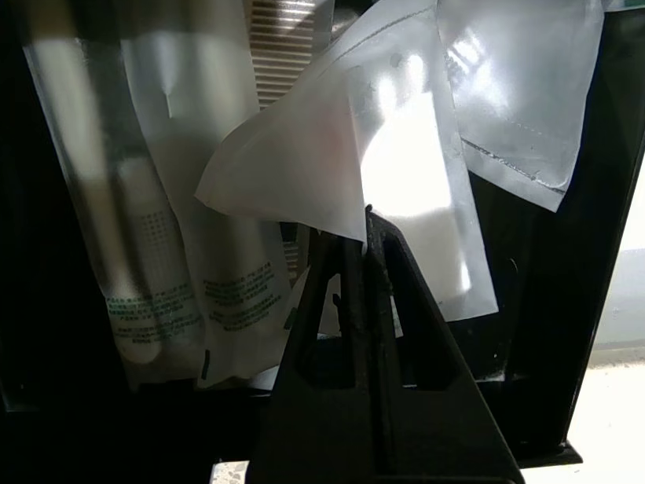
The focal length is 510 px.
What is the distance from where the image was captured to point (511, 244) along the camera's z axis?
0.191 m

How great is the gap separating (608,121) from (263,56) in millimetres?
105

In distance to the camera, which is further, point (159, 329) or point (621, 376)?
point (621, 376)

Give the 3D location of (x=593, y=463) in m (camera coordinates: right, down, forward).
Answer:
(0.132, 0.108, 0.244)

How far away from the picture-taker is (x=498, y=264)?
0.193 meters

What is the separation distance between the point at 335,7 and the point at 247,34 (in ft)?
0.092

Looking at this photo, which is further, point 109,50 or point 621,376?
point 621,376

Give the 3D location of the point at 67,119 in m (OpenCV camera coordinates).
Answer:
(-0.070, -0.034, 0.140)

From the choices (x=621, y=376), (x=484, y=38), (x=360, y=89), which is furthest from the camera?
(x=621, y=376)

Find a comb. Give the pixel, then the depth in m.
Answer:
(285,30), 0.150 m

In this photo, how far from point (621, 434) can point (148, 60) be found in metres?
0.260

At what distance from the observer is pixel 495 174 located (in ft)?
0.503

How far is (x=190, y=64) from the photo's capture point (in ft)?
0.450

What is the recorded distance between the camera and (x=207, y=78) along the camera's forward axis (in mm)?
139

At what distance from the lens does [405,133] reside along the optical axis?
0.135 meters

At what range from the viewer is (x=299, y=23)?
15.0 cm

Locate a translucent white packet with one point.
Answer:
[317, 165]

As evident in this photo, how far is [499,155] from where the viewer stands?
0.154 metres

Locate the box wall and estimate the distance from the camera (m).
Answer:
(600, 281), 0.158 m
